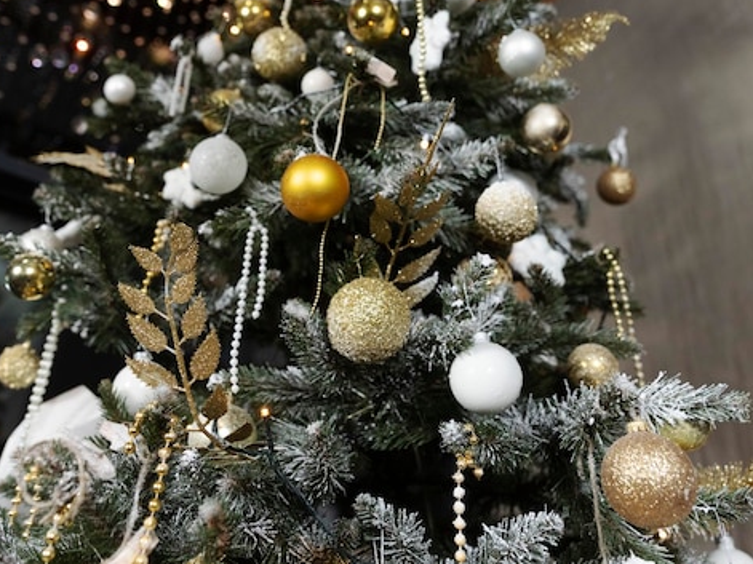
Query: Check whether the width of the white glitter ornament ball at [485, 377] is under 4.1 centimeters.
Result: no
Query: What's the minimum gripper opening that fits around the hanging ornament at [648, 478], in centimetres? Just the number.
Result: 7.7
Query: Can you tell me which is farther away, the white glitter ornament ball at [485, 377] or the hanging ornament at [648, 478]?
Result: white glitter ornament ball
